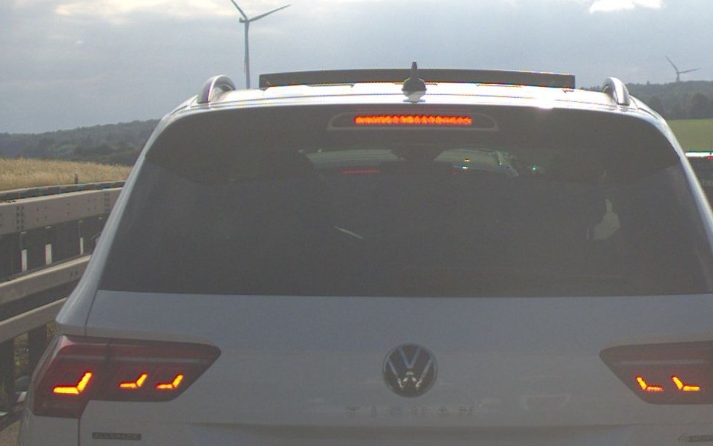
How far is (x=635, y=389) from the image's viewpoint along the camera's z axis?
16.6 feet

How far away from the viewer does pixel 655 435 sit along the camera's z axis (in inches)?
198

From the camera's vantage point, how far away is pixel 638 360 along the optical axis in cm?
505

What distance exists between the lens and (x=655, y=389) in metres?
5.07

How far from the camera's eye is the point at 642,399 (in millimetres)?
5192
